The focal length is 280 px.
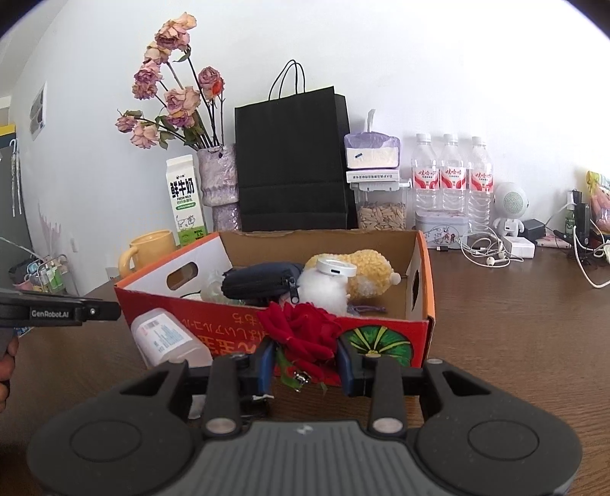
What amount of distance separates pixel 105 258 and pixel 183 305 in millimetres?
1283

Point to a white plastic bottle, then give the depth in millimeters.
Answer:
(168, 338), 185 millimeters

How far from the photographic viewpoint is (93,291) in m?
0.469

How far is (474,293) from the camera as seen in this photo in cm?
32.6

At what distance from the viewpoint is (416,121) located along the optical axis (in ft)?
1.731

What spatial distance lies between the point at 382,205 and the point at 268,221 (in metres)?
0.257

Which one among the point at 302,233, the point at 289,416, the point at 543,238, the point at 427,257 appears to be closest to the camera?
the point at 289,416

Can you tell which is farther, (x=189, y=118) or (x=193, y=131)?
(x=193, y=131)

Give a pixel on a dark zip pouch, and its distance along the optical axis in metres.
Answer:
[259, 284], 0.252 metres

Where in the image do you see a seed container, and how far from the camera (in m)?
(381, 208), 0.526 m

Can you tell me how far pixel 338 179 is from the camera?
53.3 cm

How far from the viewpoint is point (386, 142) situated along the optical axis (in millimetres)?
463

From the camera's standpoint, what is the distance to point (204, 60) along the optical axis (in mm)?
614

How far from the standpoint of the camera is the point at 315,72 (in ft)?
1.812

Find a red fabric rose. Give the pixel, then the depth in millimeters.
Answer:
(301, 332), 130 millimeters

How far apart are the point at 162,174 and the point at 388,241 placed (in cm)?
79.8

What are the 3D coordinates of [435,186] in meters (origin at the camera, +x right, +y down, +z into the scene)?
(0.270, -0.187, 0.529)

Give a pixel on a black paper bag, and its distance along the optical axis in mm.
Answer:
(294,164), 562 mm

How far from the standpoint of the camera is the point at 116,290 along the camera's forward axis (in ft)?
0.899

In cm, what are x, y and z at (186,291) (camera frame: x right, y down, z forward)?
(-17.2, 2.2, 38.1)

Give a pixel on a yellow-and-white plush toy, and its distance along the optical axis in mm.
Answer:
[366,271], 295 mm

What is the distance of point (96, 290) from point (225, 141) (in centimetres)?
50.8

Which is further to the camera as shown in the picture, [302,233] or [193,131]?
[193,131]
